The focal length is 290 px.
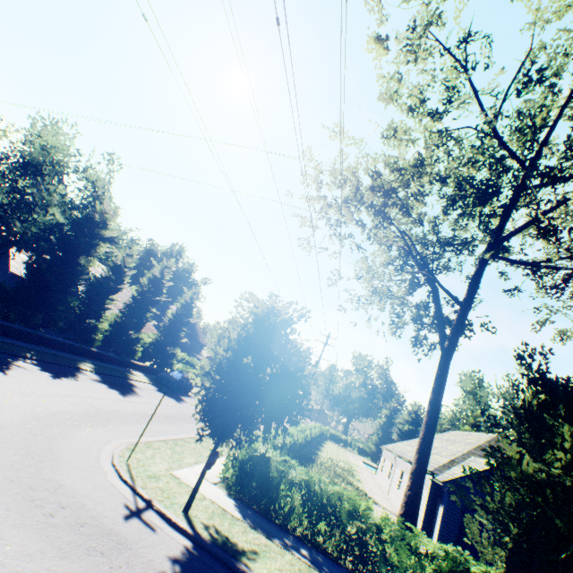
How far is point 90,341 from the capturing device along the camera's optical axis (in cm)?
2194

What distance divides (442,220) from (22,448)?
18.9 meters

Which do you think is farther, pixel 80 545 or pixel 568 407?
pixel 568 407

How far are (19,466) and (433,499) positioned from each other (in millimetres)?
19737

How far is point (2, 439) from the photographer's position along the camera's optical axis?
22.7 ft

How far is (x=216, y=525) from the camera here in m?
7.41

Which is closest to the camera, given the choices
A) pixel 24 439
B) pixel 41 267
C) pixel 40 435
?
pixel 24 439

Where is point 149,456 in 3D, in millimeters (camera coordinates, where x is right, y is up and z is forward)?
(-4639, -5728, 9672)

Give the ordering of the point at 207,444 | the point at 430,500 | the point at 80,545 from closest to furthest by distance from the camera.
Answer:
the point at 80,545
the point at 207,444
the point at 430,500

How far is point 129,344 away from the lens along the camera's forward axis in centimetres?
2591

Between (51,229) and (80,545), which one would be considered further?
(51,229)

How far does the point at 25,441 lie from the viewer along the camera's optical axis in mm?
7262

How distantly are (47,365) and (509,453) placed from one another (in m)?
19.6

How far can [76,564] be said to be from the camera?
4617mm

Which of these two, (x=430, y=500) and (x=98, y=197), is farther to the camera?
(x=98, y=197)

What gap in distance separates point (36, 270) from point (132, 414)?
1212cm

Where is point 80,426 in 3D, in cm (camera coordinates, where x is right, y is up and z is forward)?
(-693, -470, 962)

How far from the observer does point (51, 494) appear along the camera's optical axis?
5859mm

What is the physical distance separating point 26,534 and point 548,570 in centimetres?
958

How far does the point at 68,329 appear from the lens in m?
21.3

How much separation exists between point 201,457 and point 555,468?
1151 centimetres

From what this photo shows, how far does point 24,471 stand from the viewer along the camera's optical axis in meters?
6.16

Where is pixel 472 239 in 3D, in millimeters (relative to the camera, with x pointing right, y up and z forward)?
(10223, 2587, 15766)
